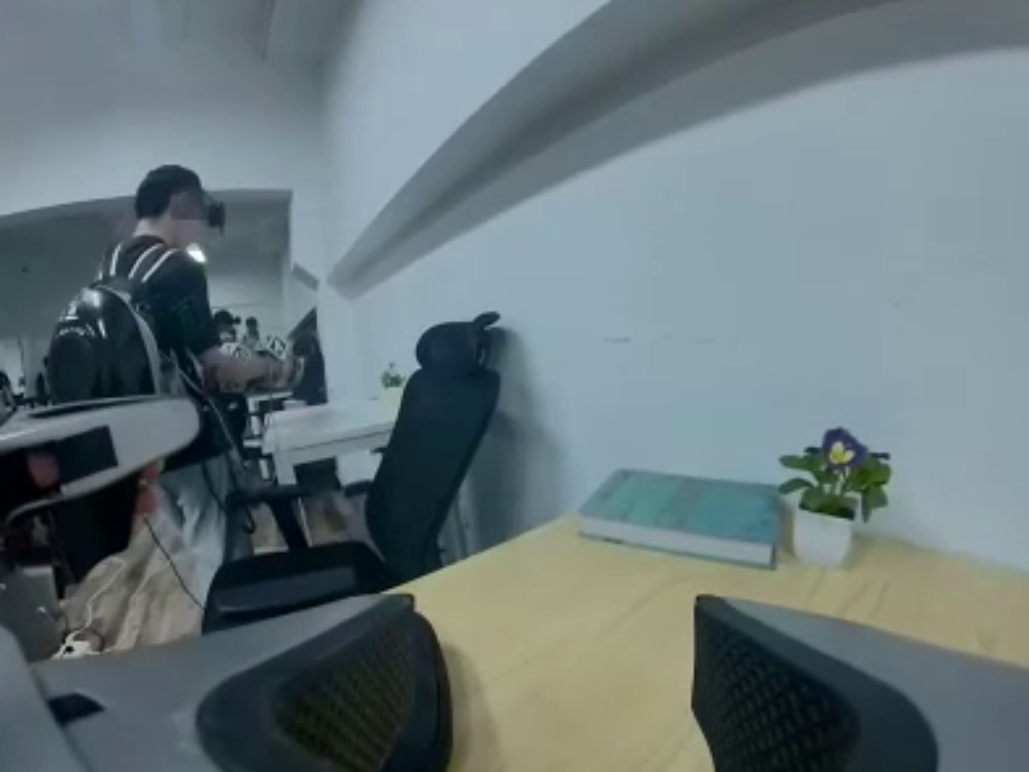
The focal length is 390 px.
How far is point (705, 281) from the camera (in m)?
0.585
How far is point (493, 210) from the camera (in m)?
1.010
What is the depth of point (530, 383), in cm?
99.9
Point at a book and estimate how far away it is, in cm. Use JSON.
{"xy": [671, 514], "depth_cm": 48.5}
